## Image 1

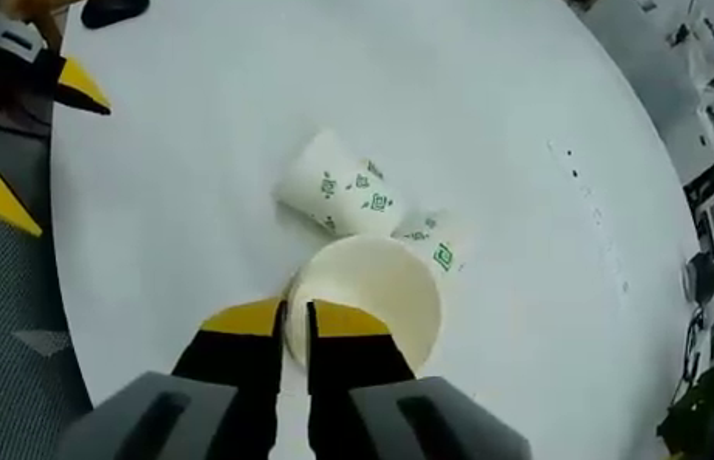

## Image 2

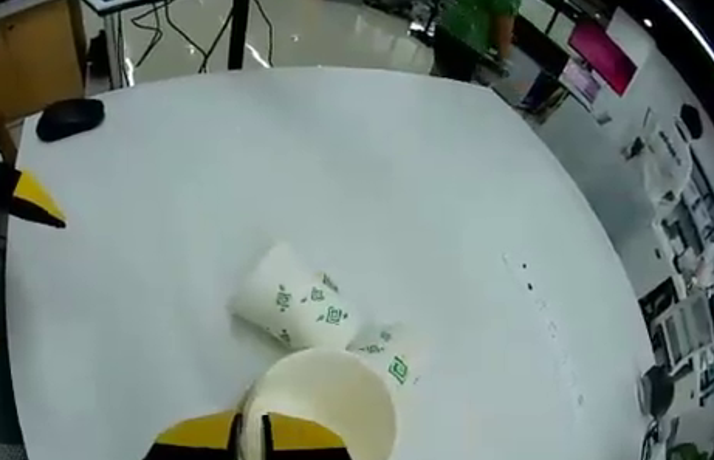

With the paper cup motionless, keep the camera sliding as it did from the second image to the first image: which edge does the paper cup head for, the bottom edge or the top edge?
The top edge.
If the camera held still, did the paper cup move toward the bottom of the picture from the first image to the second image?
Yes.
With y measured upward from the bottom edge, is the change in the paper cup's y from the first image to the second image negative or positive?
Negative.
